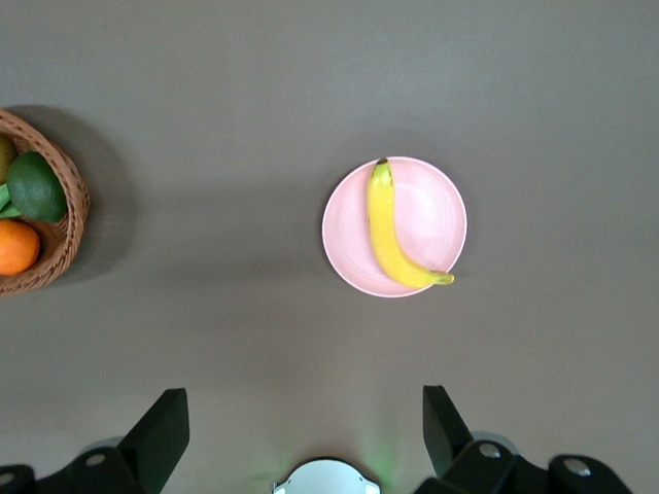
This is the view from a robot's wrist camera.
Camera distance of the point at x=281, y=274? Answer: Around 597 millimetres.
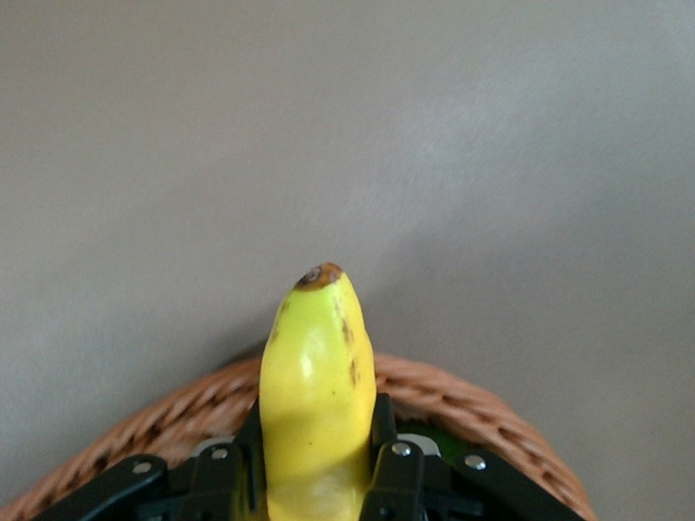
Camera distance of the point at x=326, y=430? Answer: Around 121 millimetres.
